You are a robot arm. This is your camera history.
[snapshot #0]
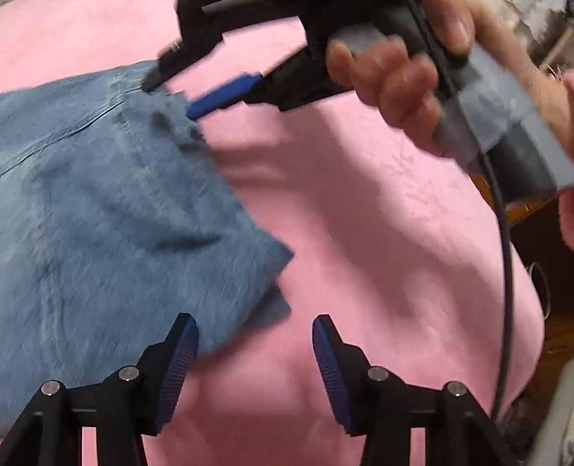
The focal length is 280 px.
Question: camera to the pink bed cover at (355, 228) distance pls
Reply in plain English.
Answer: Roughly 22.0 cm.

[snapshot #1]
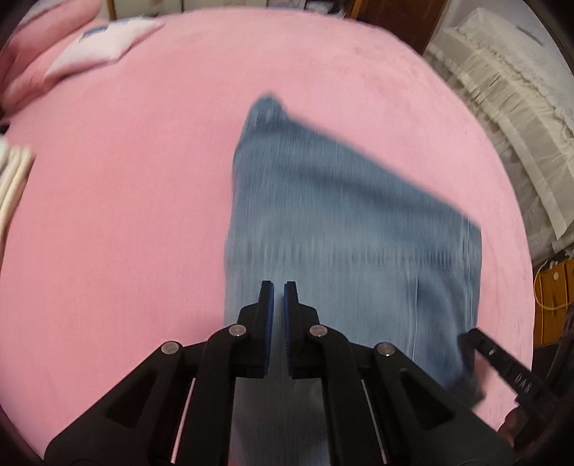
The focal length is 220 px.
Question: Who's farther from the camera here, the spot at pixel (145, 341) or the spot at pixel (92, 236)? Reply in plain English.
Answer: My answer is the spot at pixel (92, 236).

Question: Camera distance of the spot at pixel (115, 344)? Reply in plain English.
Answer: 14.9 cm.

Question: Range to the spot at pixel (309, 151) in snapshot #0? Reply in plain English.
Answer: Somewhere near 24.4 cm.

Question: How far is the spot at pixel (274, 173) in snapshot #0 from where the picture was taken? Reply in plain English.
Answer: The depth is 22.2 cm.

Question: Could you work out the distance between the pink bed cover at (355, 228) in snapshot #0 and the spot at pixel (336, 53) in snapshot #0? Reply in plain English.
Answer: Close to 13.5 cm.

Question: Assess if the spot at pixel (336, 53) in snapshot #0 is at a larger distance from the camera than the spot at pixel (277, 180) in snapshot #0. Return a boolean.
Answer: false

